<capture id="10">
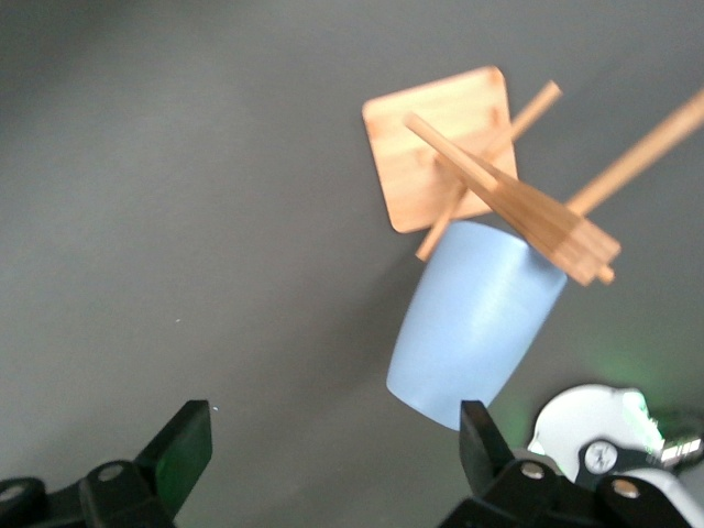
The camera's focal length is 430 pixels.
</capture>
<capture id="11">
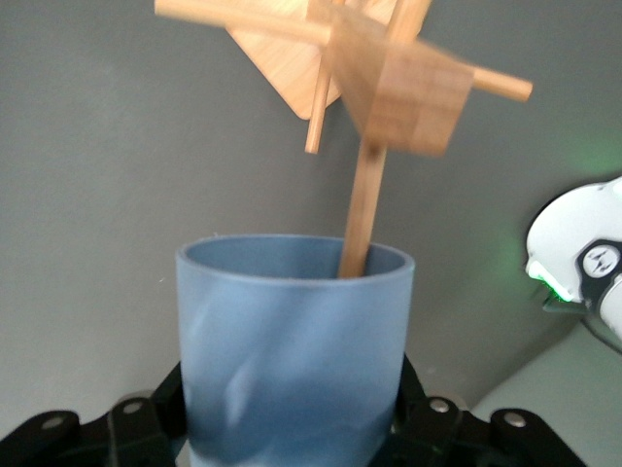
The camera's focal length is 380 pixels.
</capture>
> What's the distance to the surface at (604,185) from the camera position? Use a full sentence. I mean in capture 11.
Along the camera's viewing axis, the surface at (604,185) is 49.7 centimetres out.
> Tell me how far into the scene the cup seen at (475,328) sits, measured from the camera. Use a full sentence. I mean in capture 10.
From the lens, the cup seen at (475,328) is about 22.2 centimetres away.
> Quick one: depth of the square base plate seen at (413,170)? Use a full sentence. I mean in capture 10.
Along the camera's viewing axis, the square base plate seen at (413,170) is 50.7 centimetres out.
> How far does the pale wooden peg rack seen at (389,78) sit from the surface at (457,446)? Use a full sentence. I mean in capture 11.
The pale wooden peg rack seen at (389,78) lies at a distance from the surface at (457,446) of about 9.6 centimetres.
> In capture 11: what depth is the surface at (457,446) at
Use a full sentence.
The camera's distance to the surface at (457,446) comes out to 9.8 centimetres.
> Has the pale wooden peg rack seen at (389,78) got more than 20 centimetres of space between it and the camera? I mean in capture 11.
No.
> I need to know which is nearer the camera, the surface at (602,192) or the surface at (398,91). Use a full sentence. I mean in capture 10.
Of the surface at (602,192) and the surface at (398,91), the shallower in depth is the surface at (602,192).
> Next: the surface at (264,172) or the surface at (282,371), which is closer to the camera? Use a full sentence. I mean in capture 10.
In the depth comparison of the surface at (264,172) and the surface at (282,371), the closer one is the surface at (264,172).
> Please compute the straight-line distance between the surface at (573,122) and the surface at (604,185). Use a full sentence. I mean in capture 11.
The real-world distance between the surface at (573,122) and the surface at (604,185) is approximately 10.6 centimetres.
